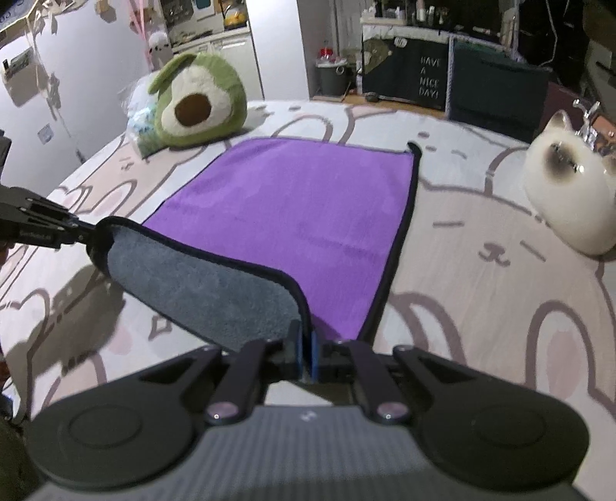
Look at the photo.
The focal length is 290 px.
does the surface at (465,370) sit further than 6 in away from the lens
Return JSON.
Answer:
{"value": false}
How far does the camera sit from the surface at (109,367)? [inches] Return JSON.
Answer:
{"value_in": 8.0}
How far do you reckon the surface at (195,179) is from the surface at (182,391)? [inches] Return JSON.
Answer:
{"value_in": 14.6}
